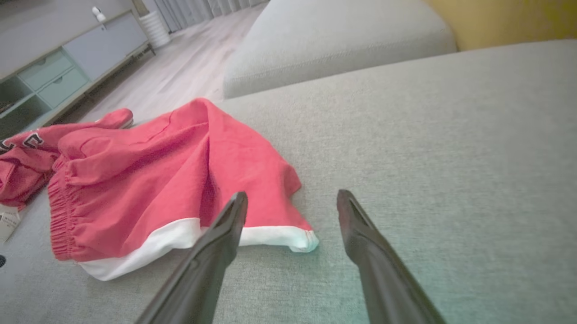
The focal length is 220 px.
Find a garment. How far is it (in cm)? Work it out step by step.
Position in the image: (147, 179)
Edges: (50, 203), (294, 169)
Span in pixels = √((294 - 50)² + (203 - 169)²) = 246 px
Real span ≈ 21.5 cm
Distance = focal length · real span / span in pixels = 220 · 21.5 / 246 = 19.2 cm
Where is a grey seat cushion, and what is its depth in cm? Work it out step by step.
Position in the image: (319, 38)
Edges: (234, 52), (434, 11)
Span in pixels = √((434 - 234)² + (52 - 11)²) = 204 px
Real span ≈ 50.2 cm
Distance = focal length · real span / span in pixels = 220 · 50.2 / 204 = 54.1 cm
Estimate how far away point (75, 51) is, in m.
1.744
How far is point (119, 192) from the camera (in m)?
0.195
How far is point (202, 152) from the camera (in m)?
0.196
